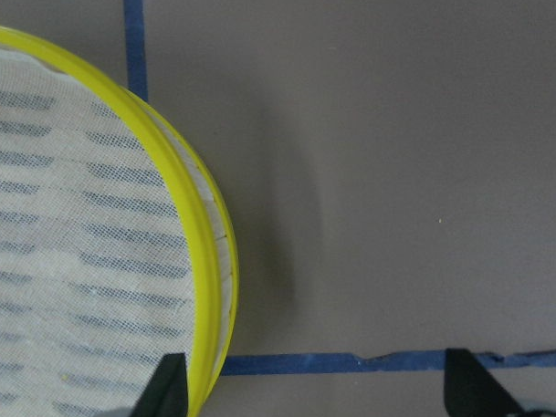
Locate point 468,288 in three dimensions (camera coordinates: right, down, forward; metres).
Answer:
(0.095, 0.040, 0.210)

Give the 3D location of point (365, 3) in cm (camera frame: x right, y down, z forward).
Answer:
(4.4, -10.3, 21.1)

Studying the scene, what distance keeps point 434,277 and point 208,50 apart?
16.1 cm

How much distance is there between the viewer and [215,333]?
0.523 ft

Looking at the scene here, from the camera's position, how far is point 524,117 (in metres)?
0.208

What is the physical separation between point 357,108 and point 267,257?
0.288 ft

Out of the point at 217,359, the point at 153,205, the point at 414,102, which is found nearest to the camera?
the point at 217,359

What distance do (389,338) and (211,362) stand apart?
0.317ft

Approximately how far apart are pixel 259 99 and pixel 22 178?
0.117 meters

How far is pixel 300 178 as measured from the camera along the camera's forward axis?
214 mm

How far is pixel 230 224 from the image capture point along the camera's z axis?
207mm

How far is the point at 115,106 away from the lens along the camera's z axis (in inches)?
6.19

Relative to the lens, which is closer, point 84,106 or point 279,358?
point 84,106

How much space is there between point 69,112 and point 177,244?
0.075 m

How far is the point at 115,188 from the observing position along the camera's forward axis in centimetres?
19.2

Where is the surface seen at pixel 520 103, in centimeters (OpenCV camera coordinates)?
(12.0, -5.2, 20.8)

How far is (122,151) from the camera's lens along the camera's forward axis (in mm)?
190

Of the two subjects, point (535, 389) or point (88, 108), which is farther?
point (535, 389)

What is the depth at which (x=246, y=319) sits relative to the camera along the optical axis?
21.6cm

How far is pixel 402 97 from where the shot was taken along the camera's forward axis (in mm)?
211

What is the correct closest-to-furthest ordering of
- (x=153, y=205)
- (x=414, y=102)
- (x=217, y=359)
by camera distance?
(x=217, y=359)
(x=153, y=205)
(x=414, y=102)

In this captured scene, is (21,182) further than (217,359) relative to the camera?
Yes

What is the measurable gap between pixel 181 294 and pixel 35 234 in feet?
0.239
